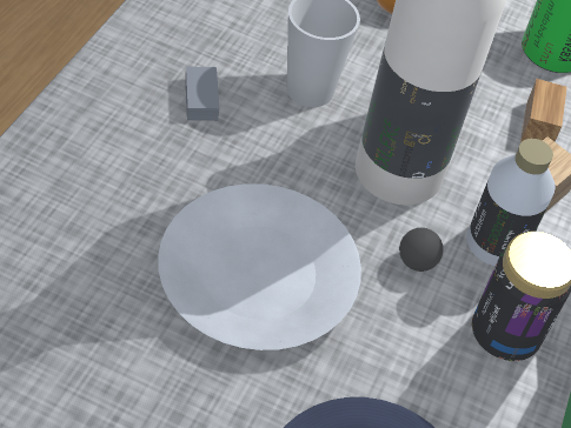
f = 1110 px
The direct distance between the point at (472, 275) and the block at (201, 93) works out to 31.7 cm.
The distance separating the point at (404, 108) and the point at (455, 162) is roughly 15.7 cm.
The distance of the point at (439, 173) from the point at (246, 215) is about 18.5 cm.
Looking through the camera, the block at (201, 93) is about 109.0 cm away.
